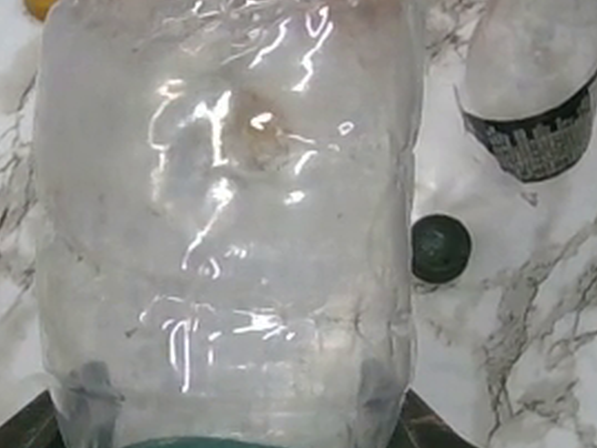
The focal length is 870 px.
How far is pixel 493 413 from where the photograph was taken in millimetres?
370

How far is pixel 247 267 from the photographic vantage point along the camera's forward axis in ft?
0.305

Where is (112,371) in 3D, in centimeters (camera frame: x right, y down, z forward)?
(-2.1, 1.6, 9.5)

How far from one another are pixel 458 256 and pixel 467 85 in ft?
0.245

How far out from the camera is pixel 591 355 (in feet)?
1.251

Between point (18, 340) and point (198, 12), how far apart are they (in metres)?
0.315

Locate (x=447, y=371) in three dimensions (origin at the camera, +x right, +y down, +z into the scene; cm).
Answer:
(6.5, 6.5, 37.8)

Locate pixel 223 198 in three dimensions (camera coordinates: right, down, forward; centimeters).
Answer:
(-0.8, -0.3, 9.4)

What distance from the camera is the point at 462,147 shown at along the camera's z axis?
426mm

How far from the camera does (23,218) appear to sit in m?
0.409

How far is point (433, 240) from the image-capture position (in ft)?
1.279

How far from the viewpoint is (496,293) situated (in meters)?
0.394

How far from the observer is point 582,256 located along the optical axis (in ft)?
1.317

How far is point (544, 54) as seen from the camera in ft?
1.134
